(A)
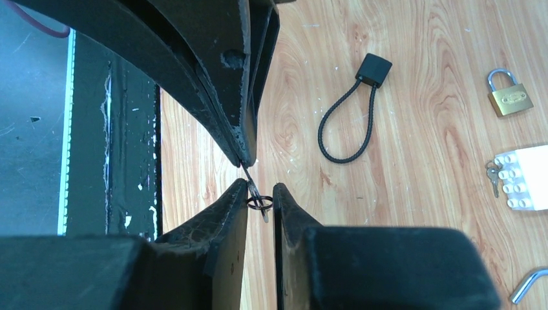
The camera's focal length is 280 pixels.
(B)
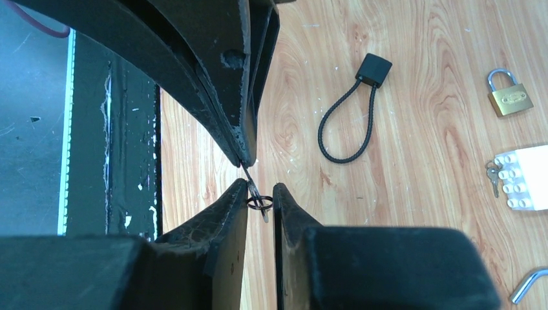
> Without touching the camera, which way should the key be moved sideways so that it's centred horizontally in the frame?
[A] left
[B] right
A
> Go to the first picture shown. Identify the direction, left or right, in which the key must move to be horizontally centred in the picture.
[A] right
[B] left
B
